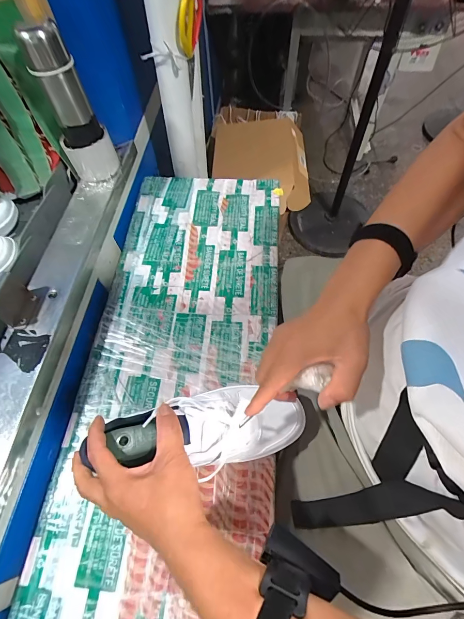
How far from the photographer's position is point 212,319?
0.55 m

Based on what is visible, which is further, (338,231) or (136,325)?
(338,231)

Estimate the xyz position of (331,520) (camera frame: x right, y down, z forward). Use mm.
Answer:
(125, 265, 389)

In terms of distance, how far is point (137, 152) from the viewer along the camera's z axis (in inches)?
27.82

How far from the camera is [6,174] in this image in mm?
589

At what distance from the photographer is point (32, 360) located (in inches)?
17.53

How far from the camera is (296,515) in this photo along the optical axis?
418 millimetres

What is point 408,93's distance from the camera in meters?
1.59

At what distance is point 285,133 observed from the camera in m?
1.06

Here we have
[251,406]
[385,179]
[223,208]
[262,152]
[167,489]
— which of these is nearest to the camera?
[167,489]

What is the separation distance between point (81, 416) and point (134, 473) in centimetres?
21.3

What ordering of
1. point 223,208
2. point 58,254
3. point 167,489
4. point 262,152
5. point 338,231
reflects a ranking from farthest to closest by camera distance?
point 338,231, point 262,152, point 223,208, point 58,254, point 167,489

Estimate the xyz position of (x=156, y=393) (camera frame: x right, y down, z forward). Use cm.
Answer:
(-12.1, 13.6, 49.8)

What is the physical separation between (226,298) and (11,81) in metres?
0.50

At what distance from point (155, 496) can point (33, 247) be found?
0.47 meters

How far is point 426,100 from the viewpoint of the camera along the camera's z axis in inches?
65.26

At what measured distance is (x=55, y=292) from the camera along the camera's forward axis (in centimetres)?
50.0

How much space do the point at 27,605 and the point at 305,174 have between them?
1.11 m

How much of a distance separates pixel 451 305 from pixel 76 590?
530mm

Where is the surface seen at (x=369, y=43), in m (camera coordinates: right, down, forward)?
(0.688, -1.331, 1.546)

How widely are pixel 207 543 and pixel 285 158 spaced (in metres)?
1.07

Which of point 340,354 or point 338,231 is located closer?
point 340,354
